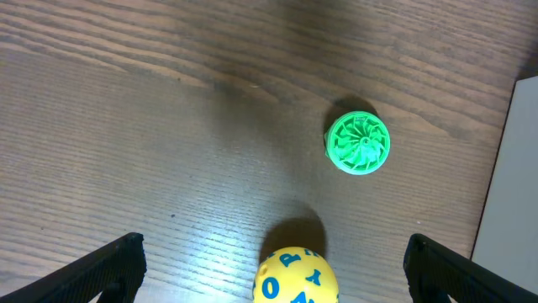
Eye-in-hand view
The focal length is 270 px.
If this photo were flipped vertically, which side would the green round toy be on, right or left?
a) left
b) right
b)
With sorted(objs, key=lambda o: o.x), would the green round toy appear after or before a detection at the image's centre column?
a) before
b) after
b)
